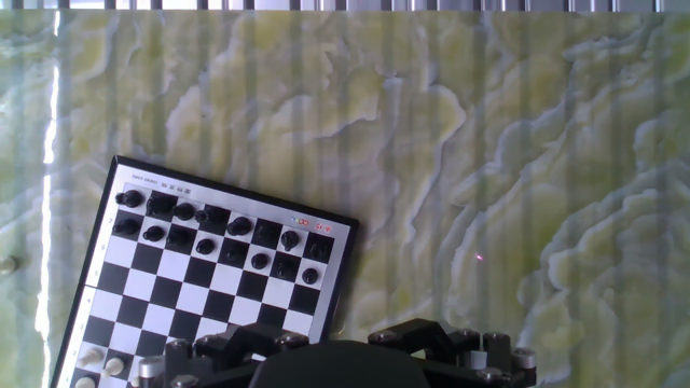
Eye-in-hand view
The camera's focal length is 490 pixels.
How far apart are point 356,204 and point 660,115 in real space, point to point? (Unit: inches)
11.0
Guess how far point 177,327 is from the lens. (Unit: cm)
40.7
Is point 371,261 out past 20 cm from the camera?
Yes.
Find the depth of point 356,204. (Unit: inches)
16.8
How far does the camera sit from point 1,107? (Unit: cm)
42.0
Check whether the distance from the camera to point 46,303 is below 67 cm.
Yes.
